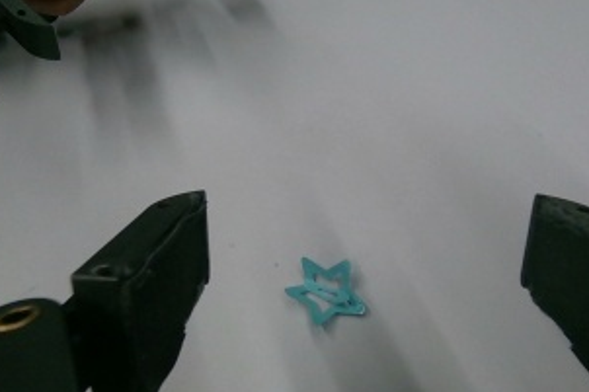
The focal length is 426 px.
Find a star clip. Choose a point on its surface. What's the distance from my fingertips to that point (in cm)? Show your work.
Where the fingertips would meet: pixel (356, 207), depth ≈ 11.2 cm
Star clip: pixel (326, 293), depth ≈ 15.6 cm
Forward = object depth - fingertip depth = 15.6 - 11.2 = 4.4 cm
Right of the fingertips ≈ -0.8 cm
Down from the fingertips ≈ 3.4 cm
Distance = √(forward² + right² + down²) = √(4.4² + (-0.8)² + 3.4²) = 5.6 cm
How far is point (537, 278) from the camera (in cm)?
9.3
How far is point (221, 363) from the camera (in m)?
0.148
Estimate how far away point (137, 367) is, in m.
0.064
